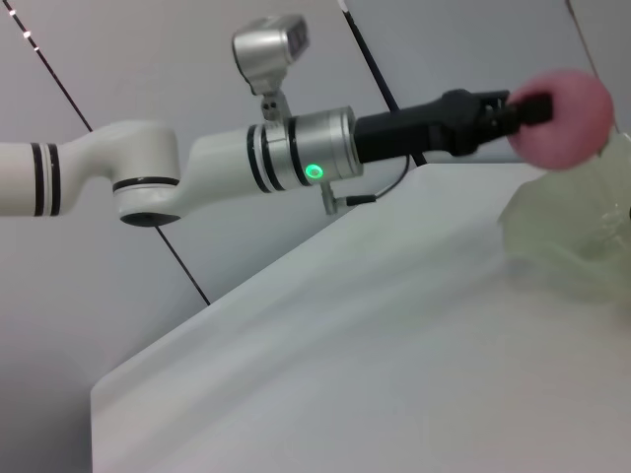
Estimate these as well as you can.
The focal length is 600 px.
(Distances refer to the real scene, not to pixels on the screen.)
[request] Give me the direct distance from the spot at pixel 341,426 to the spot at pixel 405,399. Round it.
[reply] 5 cm
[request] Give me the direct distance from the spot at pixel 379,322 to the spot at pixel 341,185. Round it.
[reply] 41 cm
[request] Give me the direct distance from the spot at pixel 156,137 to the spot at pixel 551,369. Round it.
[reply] 35 cm
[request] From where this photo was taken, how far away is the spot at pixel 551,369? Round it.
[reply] 39 cm
